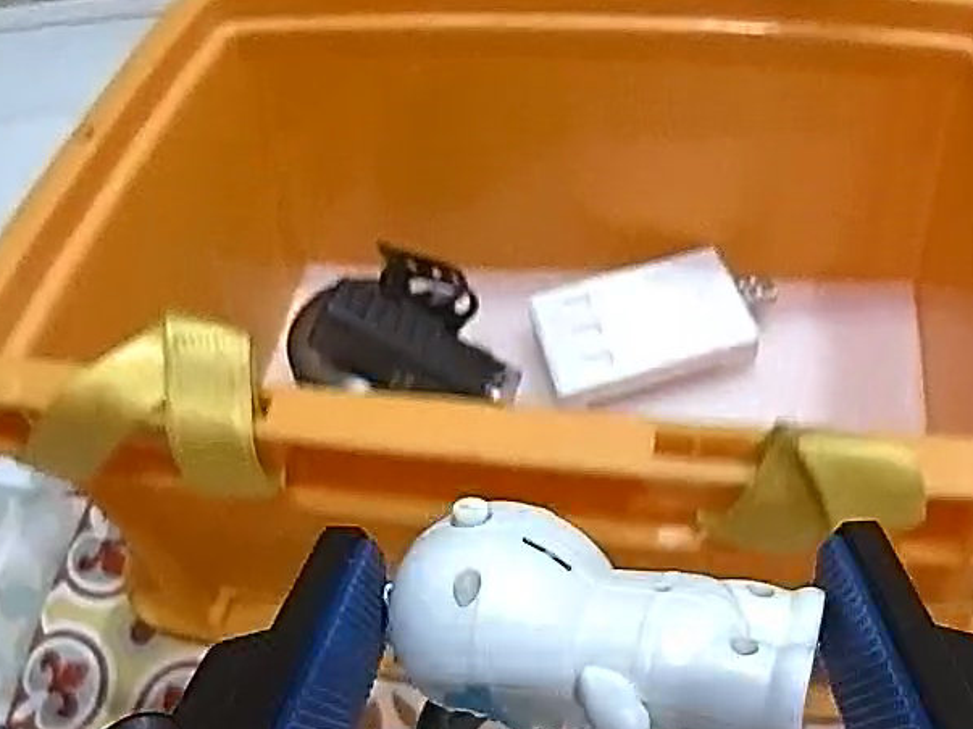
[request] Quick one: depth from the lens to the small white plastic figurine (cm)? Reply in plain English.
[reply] About 10.3 cm from the camera.
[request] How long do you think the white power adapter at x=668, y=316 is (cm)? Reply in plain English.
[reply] close to 7.8 cm
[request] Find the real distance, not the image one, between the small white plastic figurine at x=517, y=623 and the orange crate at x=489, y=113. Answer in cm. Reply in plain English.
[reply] Roughly 26.7 cm.
